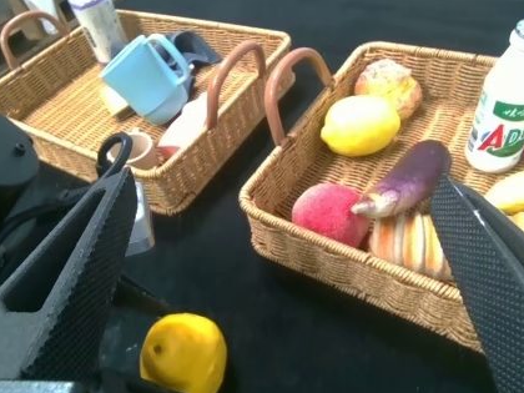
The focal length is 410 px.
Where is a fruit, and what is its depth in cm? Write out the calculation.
Location: (362, 120)
Opposite edges: (323, 126), (398, 126)
Span in the image = 398 - 323 = 75 px
Actual span ~ 8.1 cm
Depth = focal length * actual span / span in the image = 410 * 8.1 / 75 = 44.3 cm
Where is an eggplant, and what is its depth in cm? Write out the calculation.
Location: (401, 190)
Opposite edges: (391, 171), (421, 201)
Span in the image = sqrt((421 - 391)**2 + (201 - 171)**2) = 42 px
Actual span ~ 3.6 cm
Depth = focal length * actual span / span in the image = 410 * 3.6 / 42 = 35.1 cm
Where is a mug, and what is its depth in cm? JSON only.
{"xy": [137, 75], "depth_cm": 53.7}
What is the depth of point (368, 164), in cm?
46.1
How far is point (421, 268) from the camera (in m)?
0.34
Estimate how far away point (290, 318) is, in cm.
36.2
